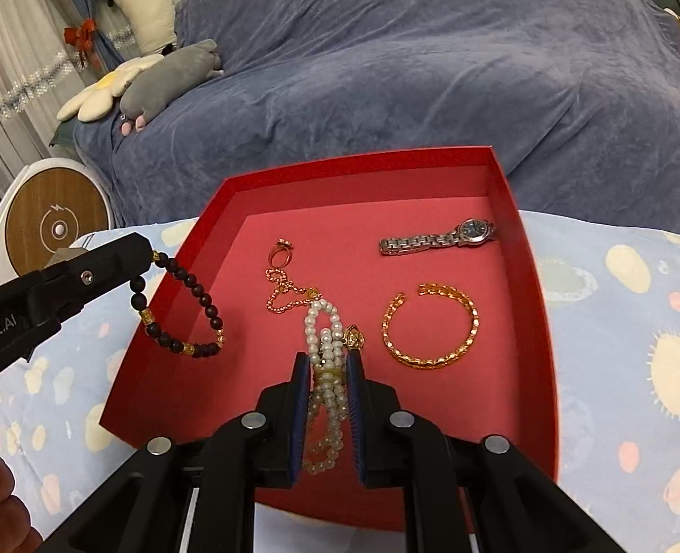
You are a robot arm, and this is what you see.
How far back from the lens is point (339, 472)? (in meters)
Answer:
Approximately 0.142 meters.
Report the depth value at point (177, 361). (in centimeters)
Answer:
Approximately 21.1 centimeters.
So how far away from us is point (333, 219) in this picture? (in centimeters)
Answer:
Approximately 27.0 centimeters.
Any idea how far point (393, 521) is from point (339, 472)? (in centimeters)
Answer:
Approximately 4.0 centimeters.
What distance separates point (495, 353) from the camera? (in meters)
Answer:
Approximately 0.161 meters.
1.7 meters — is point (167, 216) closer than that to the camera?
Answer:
Yes.
